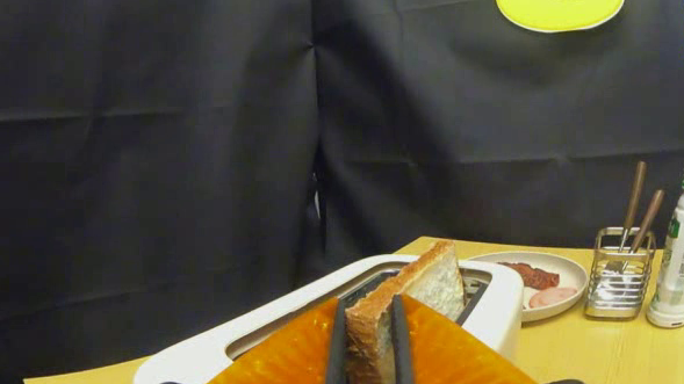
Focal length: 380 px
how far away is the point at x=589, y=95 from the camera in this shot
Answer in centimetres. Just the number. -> 58.6
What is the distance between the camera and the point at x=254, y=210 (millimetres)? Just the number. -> 859
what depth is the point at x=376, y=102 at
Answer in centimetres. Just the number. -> 88.0
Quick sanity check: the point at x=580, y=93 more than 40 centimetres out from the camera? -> Yes
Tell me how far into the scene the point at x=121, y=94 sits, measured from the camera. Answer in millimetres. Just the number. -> 622
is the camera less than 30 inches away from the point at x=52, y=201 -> Yes
